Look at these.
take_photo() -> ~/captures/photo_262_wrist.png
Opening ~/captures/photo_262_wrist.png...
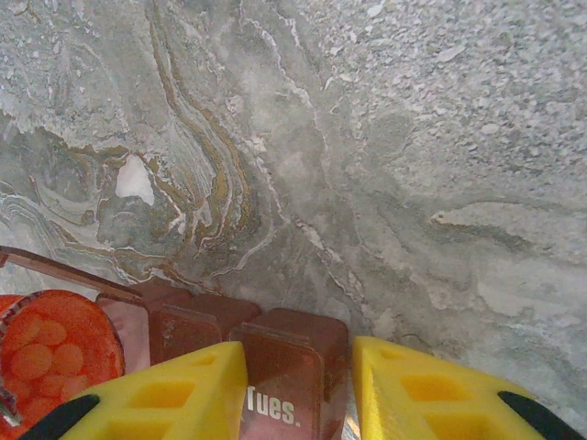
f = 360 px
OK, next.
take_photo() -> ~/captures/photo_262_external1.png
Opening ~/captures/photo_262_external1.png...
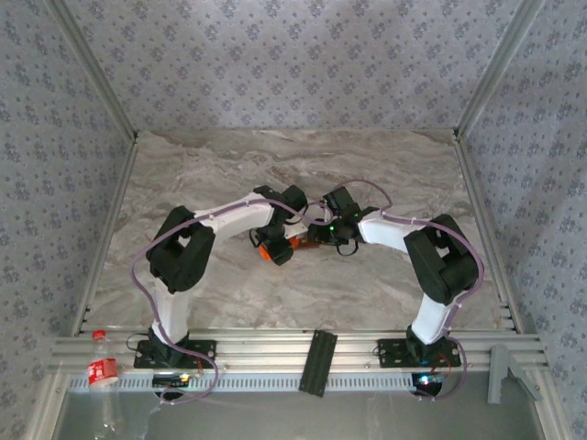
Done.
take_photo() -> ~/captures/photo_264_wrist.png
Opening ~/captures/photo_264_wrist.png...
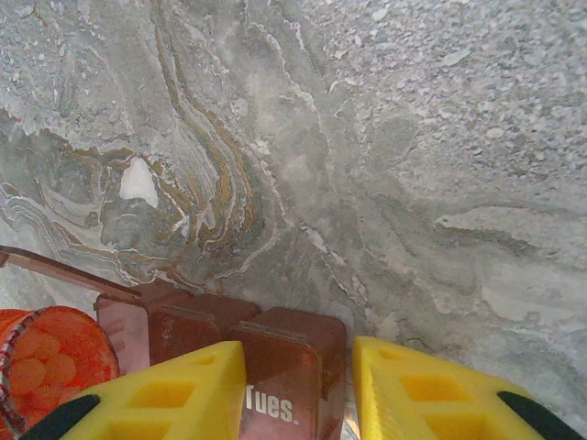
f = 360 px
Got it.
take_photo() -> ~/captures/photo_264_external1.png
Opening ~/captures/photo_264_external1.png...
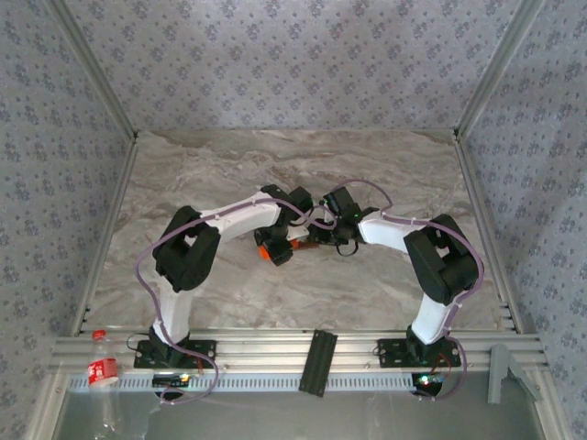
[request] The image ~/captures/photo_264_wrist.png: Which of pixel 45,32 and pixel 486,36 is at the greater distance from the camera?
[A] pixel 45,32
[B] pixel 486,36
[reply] A
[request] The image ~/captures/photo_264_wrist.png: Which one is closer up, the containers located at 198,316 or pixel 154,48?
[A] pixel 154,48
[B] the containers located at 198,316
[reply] B
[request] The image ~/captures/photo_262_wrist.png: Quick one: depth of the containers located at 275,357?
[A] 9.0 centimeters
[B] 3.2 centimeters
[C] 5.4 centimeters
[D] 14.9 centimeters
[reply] A
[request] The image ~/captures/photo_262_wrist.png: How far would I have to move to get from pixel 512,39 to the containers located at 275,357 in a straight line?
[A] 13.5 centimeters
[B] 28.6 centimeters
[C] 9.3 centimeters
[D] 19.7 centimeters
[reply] C
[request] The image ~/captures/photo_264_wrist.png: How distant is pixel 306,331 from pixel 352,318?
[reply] 1.8 centimeters
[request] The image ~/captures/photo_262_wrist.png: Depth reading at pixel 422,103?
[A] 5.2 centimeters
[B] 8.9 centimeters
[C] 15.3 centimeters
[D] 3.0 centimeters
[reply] B
